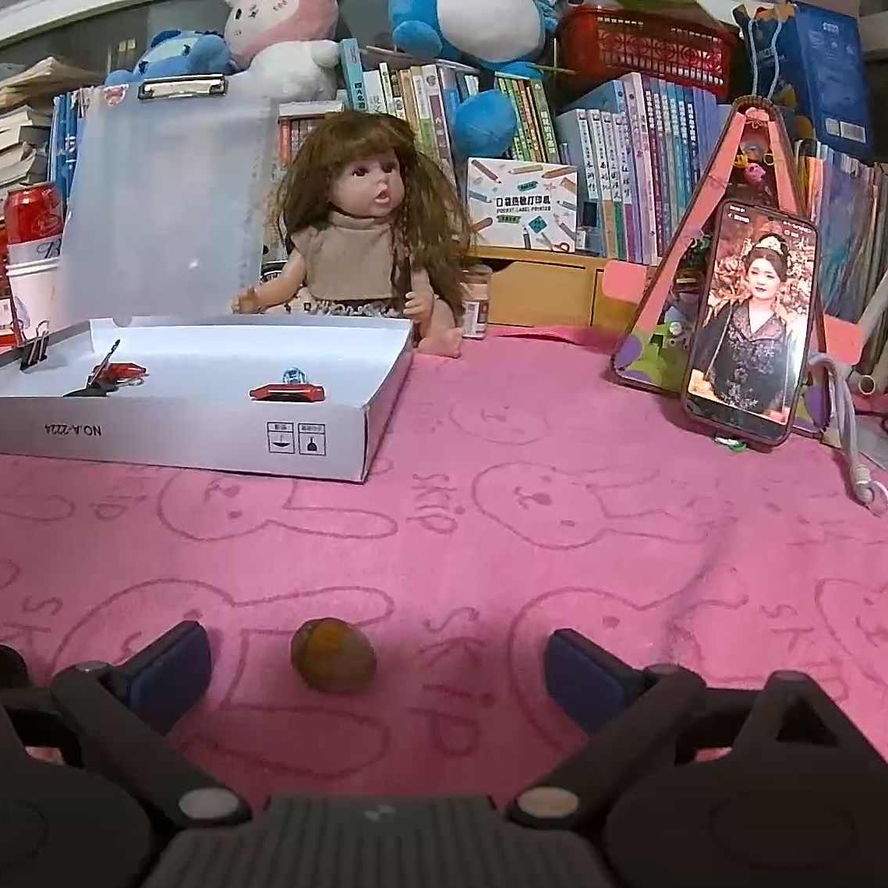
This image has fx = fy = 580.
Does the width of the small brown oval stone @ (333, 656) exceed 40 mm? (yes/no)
No.
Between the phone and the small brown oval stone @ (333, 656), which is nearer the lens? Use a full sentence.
Comparing the small brown oval stone @ (333, 656) with the phone, the nearer to the camera is the small brown oval stone.
